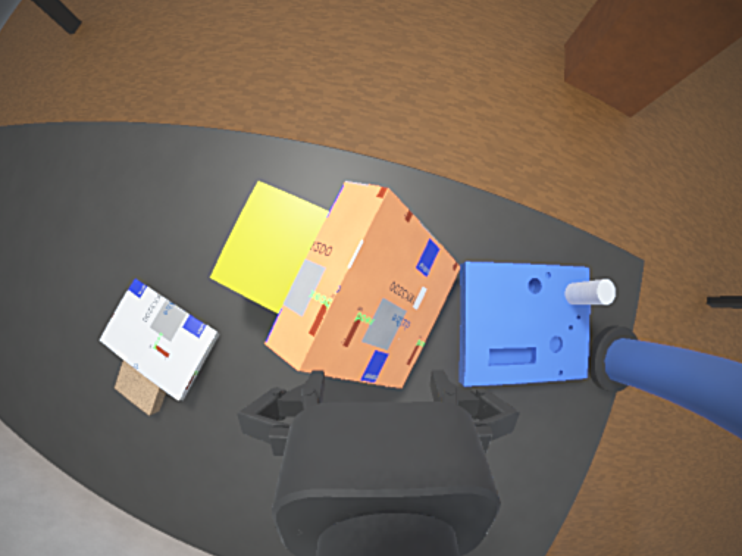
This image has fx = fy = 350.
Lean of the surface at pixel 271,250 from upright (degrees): 90
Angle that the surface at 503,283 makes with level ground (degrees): 0
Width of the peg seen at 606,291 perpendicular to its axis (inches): 1
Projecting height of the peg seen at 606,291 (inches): 3
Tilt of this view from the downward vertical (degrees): 5
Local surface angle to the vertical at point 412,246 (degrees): 37
